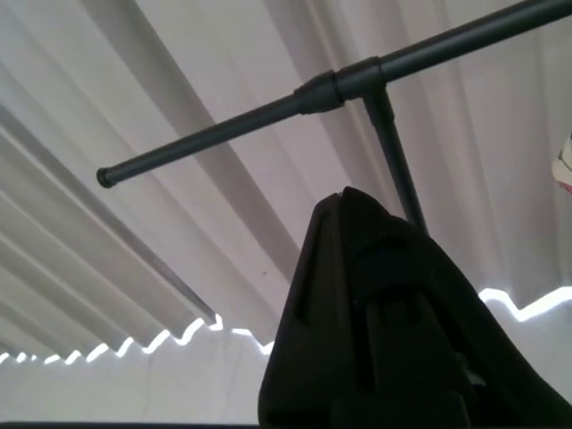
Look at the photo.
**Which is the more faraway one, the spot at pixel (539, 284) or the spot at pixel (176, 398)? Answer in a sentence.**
It would be the spot at pixel (176, 398).

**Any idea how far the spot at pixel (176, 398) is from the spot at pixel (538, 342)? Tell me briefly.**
Estimated: 4.1 ft.

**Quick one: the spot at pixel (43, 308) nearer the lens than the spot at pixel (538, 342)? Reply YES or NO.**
NO.

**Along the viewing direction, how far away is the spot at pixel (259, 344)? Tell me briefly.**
4.7 ft, roughly.

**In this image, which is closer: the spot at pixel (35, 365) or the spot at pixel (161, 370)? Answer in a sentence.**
The spot at pixel (161, 370) is closest.

